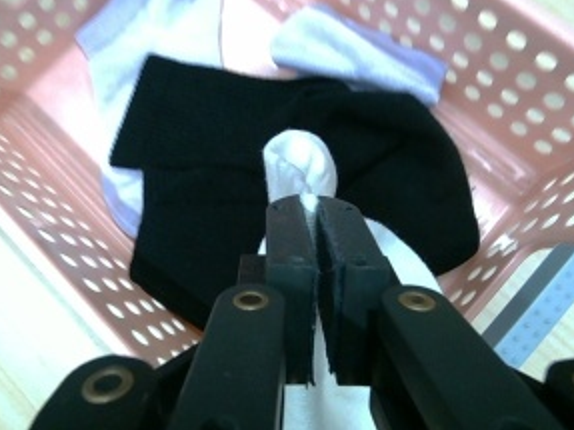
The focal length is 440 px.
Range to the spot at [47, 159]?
Approximately 25.9 cm

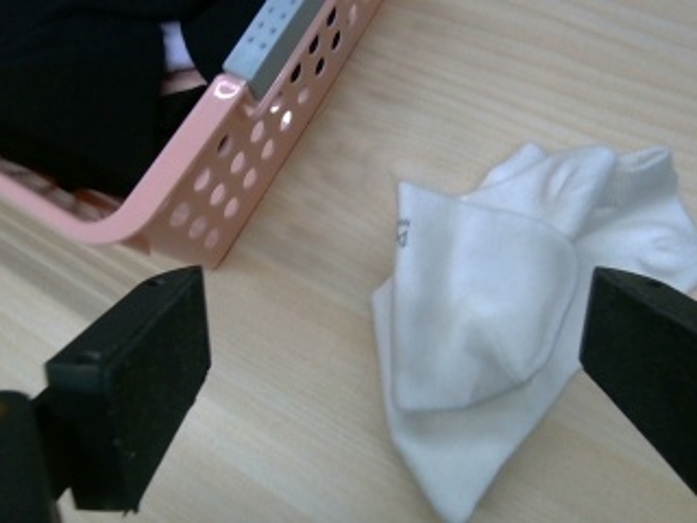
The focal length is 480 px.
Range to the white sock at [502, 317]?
Approximately 15.5 cm

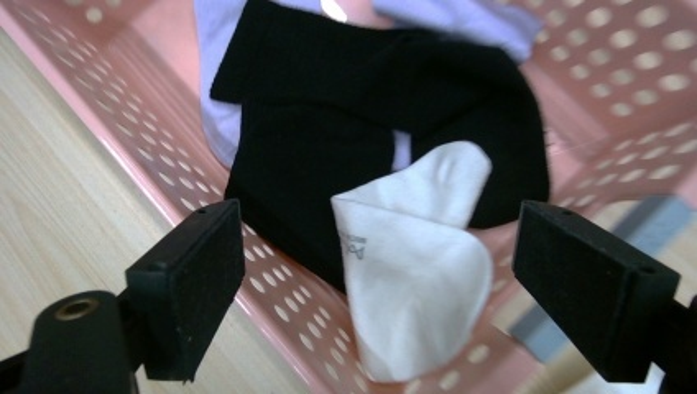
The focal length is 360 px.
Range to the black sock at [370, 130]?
Approximately 19.8 cm

